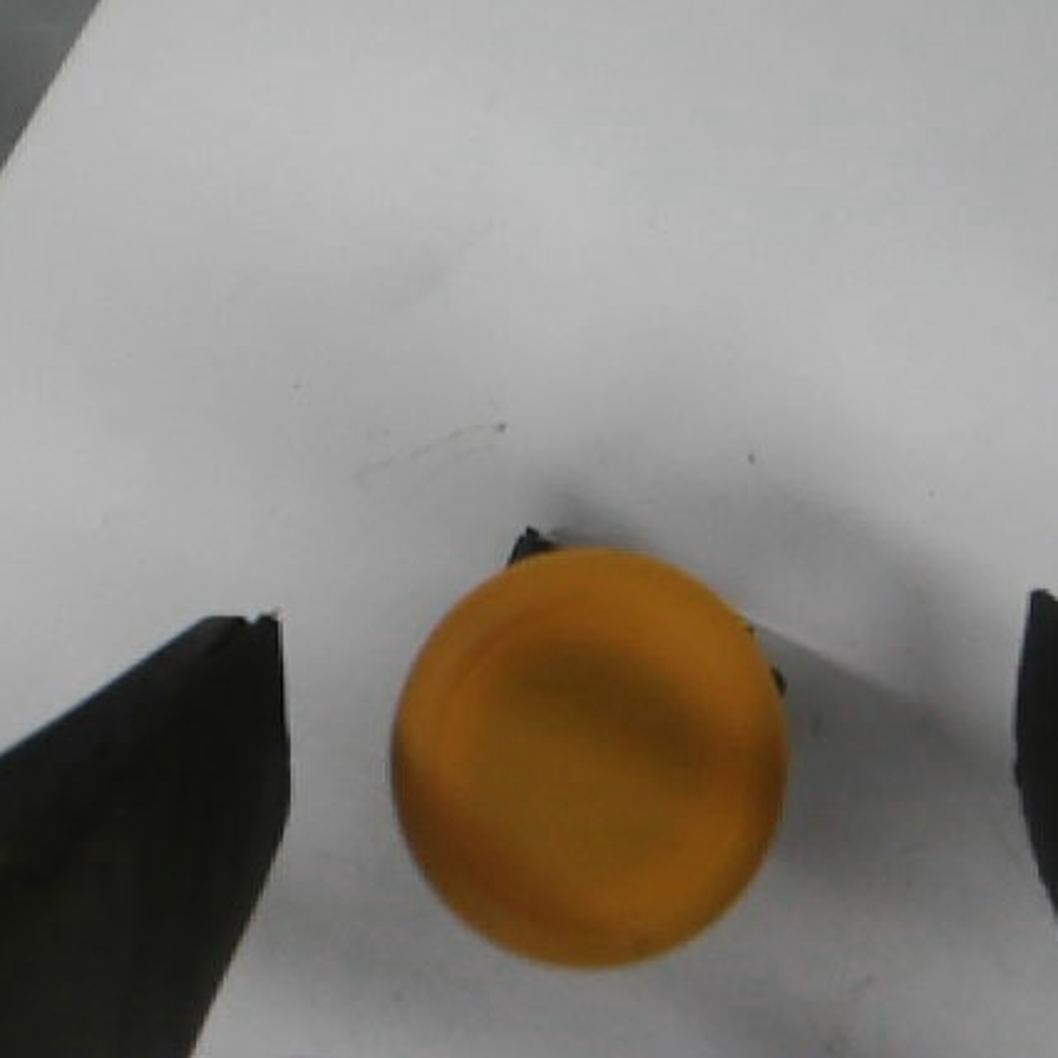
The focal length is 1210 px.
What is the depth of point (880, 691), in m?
0.19
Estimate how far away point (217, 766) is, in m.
0.10
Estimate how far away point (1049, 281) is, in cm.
19.9
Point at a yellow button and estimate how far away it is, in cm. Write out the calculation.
Position in the image: (589, 723)
Endpoints: (589, 550), (589, 964)
Size in the image = 964 − 550 = 414 px
Physical size ≈ 3.9 cm
Distance = focal length × physical size ÷ size in the image = 1210 × 3.9 ÷ 414 = 11.4 cm
